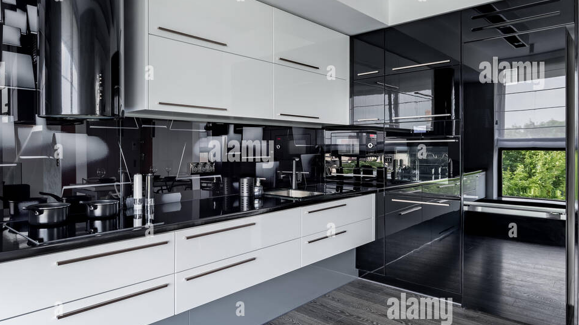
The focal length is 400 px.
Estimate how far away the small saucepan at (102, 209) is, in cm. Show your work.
Edges: (86, 210), (119, 208)
Physical size ≈ 17.7 cm
Size in the image = √((119 − 86)² + (210 − 208)²) = 33 px
Depth = focal length × physical size ÷ size in the image = 400 × 17.7 ÷ 33 = 214.5 cm
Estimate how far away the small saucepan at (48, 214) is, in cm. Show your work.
Edges: (28, 215), (69, 213)
Physical size ≈ 20.2 cm
Size in the image = √((69 − 28)² + (215 − 213)²) = 41 px
Depth = focal length × physical size ÷ size in the image = 400 × 20.2 ÷ 41 = 197.1 cm
